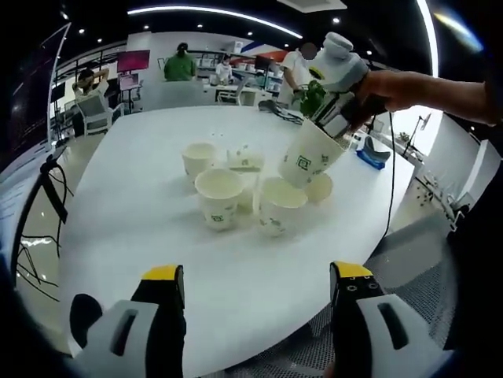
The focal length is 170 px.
Q1. Can you tell how far the cup at <218, 187> is from the camera?
A1. 9.7 inches.

Q2. How long does the cup at <218, 187> measure from end to end?
A2. 3.8 inches.

